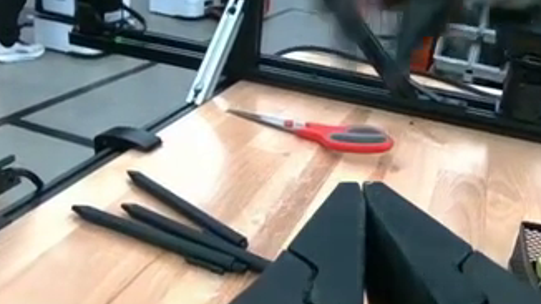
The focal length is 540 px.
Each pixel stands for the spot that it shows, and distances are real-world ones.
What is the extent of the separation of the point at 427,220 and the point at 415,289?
19 mm

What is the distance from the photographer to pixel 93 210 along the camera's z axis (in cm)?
40.7

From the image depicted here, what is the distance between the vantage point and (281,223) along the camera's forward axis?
0.418 m

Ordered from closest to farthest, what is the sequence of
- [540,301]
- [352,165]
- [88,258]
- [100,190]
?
1. [540,301]
2. [88,258]
3. [100,190]
4. [352,165]

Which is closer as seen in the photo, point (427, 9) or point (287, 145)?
point (427, 9)

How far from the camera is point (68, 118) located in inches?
105.01

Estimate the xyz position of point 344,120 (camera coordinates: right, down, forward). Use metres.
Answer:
(0.085, -0.036, 0.610)

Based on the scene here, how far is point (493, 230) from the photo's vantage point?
42.8 cm

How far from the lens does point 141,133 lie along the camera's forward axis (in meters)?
0.525

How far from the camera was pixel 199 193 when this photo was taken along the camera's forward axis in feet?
1.477

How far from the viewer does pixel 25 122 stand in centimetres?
260.2

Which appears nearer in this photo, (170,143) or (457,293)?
(457,293)

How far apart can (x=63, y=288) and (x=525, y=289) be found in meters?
0.325

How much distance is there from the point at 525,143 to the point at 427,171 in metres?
0.159

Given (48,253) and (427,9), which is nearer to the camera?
(427,9)

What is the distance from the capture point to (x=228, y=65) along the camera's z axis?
2.249 feet

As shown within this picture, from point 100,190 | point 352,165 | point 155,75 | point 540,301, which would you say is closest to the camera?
point 540,301

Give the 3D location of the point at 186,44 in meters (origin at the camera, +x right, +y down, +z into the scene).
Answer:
(-0.118, -0.154, 0.766)

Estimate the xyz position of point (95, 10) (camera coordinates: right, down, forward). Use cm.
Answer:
(-25.0, -20.4, 77.8)

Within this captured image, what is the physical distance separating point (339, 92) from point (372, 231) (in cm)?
58.6

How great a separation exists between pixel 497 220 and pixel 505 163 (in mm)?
116

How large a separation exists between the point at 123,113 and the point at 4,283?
2.493m

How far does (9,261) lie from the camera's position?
0.359m
